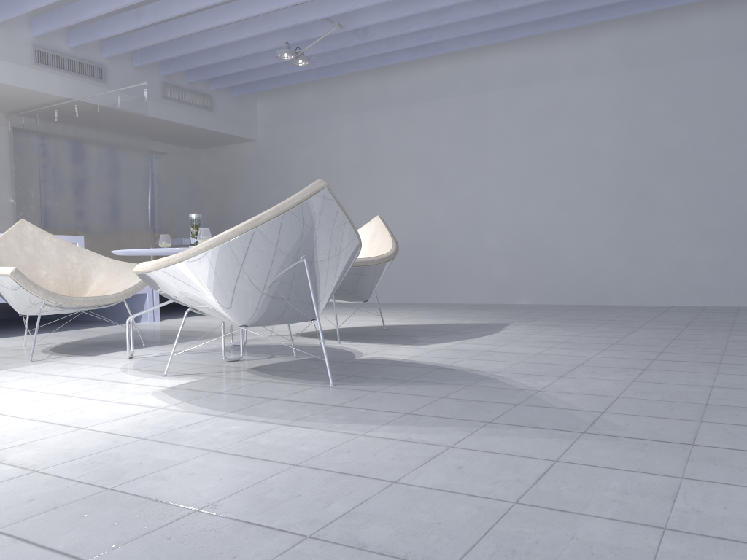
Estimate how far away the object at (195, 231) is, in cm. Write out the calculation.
Opposite edges: (195, 213), (195, 245)
Actual size ≈ 16.3 cm
Apparent size = 245 − 213 = 32 px
Focal length ≈ 650 px
Depth = focal length × actual size ÷ apparent size = 650 × 16.3 ÷ 32 = 331.1 cm
